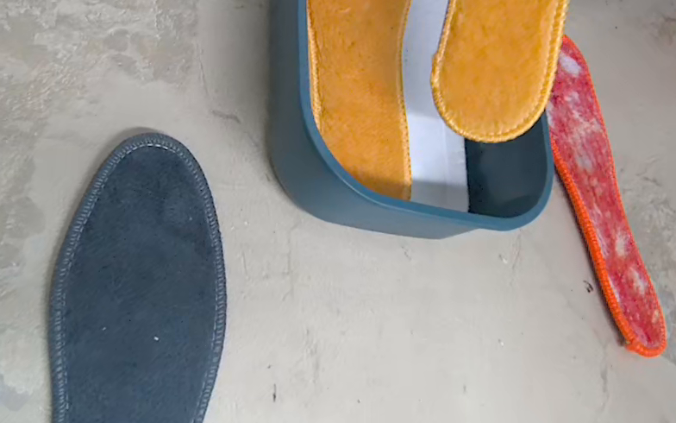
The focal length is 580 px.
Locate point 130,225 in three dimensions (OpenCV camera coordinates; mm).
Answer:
(-102, 6, 273)

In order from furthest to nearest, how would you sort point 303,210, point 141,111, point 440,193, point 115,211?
1. point 440,193
2. point 303,210
3. point 141,111
4. point 115,211

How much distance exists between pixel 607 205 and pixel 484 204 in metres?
0.136

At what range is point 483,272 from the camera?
384mm

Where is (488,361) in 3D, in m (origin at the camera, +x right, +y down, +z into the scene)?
(0.089, 0.085, 0.365)

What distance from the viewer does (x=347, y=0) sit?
1.200 feet

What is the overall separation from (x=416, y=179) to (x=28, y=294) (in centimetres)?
22.0

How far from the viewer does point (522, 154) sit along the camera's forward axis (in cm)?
36.4

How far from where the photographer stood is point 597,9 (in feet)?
1.803

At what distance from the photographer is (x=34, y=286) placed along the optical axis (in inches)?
9.71

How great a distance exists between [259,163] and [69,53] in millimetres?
113

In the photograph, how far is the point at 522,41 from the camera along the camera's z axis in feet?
1.032

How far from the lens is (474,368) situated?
0.358 m

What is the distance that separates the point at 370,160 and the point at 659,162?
313 mm

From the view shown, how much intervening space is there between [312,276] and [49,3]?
0.194 meters

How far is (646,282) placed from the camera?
45.4 cm

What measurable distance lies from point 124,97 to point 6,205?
0.261ft

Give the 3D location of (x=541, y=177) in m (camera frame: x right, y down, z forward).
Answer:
(0.113, -0.018, 0.345)

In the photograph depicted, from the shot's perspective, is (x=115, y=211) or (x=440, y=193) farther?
(x=440, y=193)

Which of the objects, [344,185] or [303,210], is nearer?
[344,185]

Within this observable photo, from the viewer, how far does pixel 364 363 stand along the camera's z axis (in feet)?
1.050

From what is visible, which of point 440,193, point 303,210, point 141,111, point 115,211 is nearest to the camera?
point 115,211
